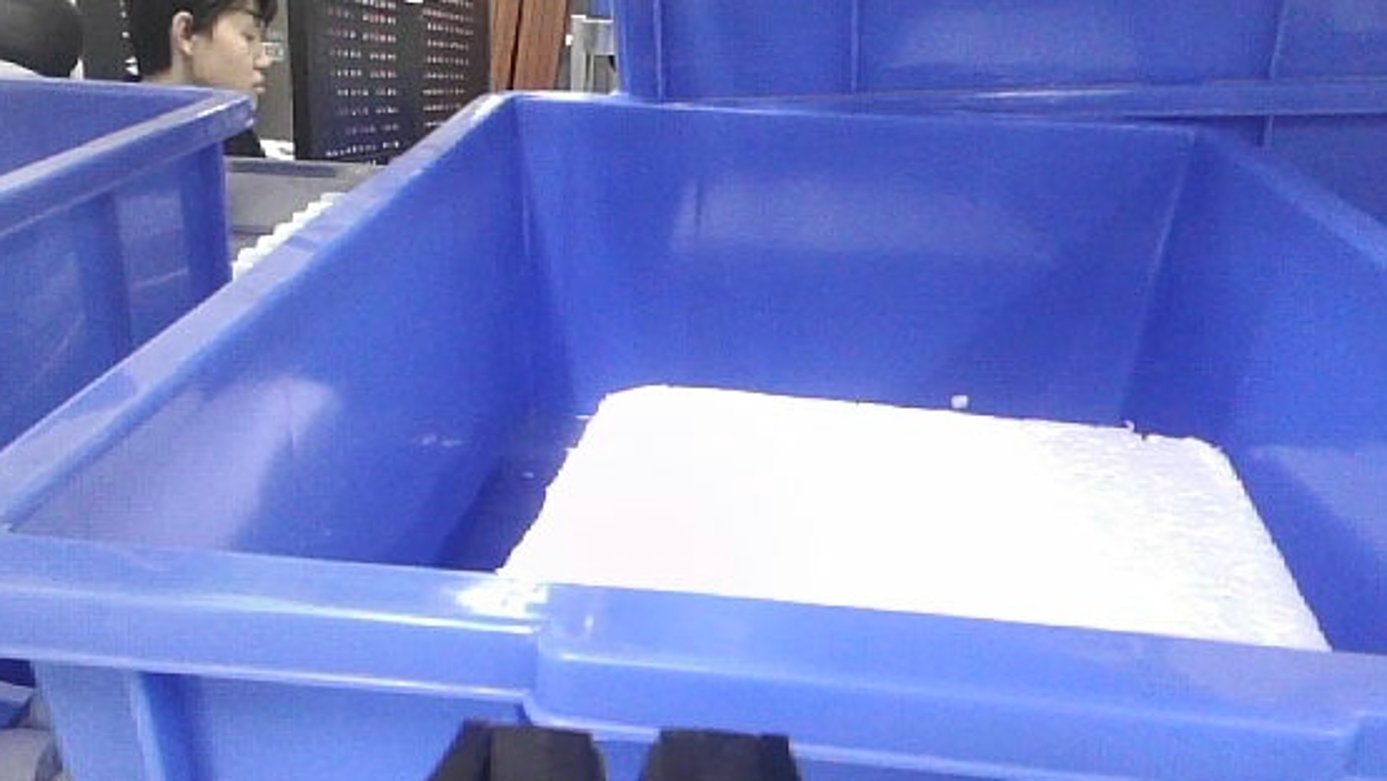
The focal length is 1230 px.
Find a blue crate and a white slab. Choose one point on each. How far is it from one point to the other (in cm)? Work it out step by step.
Blue crate: at (639, 674), depth ≈ 18.0 cm
White slab: at (915, 509), depth ≈ 42.9 cm
Difference in the image plane ≈ 11.1 cm
Depth difference = 42.9 - 18.0 = 24.9 cm
Total distance = √(difference in the image plane² + depth difference²) = √(11.1² + 24.9²) = 27.3 cm
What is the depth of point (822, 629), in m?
0.19
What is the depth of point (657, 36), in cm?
60.3
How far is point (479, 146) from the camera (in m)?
0.54
